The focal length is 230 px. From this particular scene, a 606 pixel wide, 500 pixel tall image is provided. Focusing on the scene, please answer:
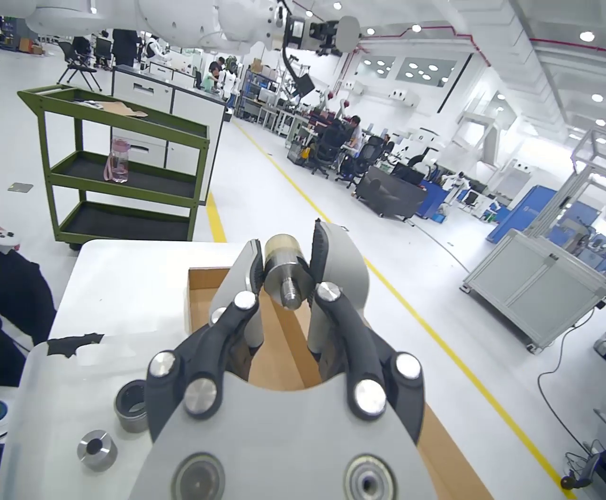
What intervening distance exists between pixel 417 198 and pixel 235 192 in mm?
2721

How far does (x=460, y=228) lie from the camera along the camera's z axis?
15.418ft

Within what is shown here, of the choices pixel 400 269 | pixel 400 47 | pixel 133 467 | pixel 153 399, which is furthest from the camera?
pixel 400 47

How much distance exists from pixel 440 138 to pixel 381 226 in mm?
1459

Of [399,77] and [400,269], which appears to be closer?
[400,269]

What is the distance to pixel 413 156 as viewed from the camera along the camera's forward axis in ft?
11.04

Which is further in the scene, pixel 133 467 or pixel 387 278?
pixel 387 278

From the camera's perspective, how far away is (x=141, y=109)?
3.603 ft

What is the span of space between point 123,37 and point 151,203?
3200mm

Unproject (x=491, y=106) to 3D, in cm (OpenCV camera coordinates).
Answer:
(404.5, -278.2, 432.7)

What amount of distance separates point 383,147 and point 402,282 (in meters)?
2.88

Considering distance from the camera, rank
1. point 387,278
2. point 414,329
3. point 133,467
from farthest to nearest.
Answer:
point 387,278, point 414,329, point 133,467

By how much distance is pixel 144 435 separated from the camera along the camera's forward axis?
0.31 m

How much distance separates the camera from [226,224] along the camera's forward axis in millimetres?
1888

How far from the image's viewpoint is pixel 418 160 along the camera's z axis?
10.566ft

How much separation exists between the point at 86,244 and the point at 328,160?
4.13 m

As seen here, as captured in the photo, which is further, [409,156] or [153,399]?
[409,156]

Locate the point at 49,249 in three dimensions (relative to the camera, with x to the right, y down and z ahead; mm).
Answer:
(-1303, 45, 1121)

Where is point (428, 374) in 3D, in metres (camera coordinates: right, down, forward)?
(0.811, 0.816, 1.327)

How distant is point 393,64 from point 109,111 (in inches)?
272.42

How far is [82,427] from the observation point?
0.29 m

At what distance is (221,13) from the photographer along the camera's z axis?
0.39 m

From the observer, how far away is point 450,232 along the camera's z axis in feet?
13.73
